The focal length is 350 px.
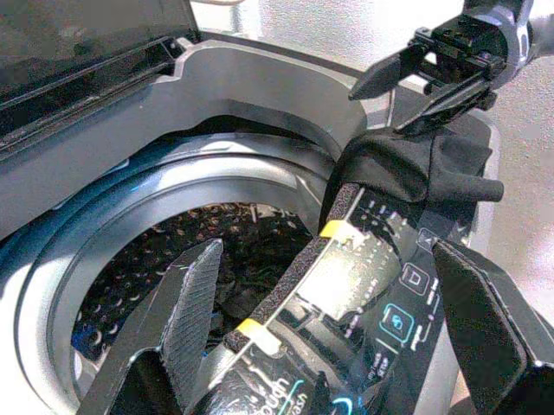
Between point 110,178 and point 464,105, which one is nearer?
point 464,105

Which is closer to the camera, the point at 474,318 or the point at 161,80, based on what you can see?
the point at 474,318

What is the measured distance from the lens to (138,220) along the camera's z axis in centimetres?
48.2

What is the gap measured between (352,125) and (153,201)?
11.47 inches

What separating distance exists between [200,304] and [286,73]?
35.7cm

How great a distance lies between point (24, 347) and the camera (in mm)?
308

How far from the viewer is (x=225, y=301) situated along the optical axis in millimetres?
584

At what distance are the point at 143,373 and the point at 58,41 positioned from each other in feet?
1.21

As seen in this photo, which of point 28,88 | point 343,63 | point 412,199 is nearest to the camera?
point 412,199

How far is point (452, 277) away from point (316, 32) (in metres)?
0.72

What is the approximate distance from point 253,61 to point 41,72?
0.706 feet

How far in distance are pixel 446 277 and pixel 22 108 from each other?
1.183ft

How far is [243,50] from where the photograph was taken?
1.349ft

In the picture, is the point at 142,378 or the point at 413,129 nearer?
the point at 142,378

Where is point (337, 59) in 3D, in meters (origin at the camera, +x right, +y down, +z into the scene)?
(0.063, -0.164, 0.385)

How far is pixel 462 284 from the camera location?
0.09 metres

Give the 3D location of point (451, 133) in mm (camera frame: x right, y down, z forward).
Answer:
(137, -58, 277)

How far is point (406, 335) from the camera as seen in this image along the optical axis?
0.645 ft

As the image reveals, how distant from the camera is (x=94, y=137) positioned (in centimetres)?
34.9

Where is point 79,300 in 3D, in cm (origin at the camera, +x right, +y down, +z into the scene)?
(-24.1, 11.3, 41.2)

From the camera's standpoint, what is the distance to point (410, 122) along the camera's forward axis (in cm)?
25.7

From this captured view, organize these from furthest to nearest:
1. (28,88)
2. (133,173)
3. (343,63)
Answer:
(133,173) > (343,63) > (28,88)

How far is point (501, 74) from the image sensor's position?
0.25 meters
